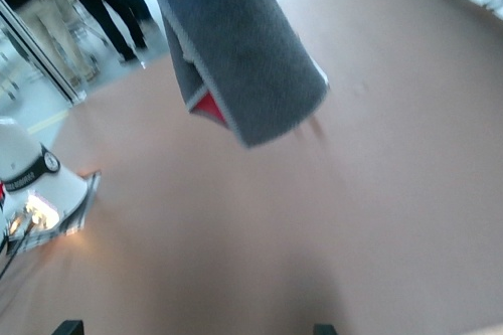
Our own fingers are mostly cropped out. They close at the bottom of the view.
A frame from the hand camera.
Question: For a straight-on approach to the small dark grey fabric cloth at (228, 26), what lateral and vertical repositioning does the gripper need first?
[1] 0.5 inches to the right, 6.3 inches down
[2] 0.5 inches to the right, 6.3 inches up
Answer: [2]

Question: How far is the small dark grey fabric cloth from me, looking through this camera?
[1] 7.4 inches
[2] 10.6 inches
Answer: [2]

